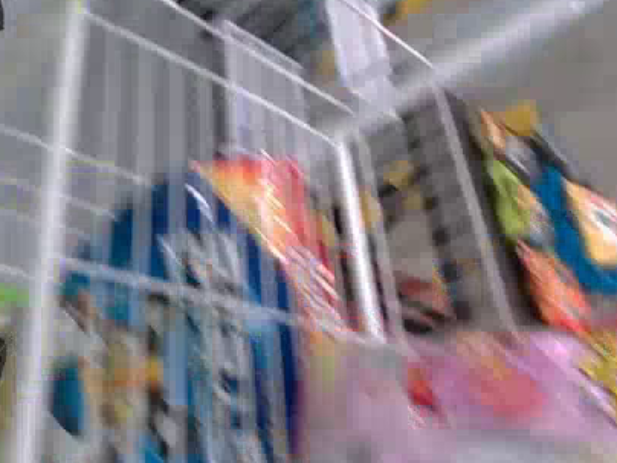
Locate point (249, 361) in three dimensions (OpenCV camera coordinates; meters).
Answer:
(-0.039, 0.084, 0.397)

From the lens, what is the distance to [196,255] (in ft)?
1.354

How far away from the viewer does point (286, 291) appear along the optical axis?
0.426m

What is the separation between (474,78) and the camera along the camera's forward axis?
1.611m

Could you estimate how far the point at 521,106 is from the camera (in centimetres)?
161.2

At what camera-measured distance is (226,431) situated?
14.95 inches

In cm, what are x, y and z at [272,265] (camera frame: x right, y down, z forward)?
(-2.6, 2.3, 42.7)

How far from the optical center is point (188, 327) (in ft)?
1.301

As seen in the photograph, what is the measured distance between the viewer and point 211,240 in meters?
0.418

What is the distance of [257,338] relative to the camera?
40.4cm

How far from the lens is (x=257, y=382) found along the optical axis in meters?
0.394
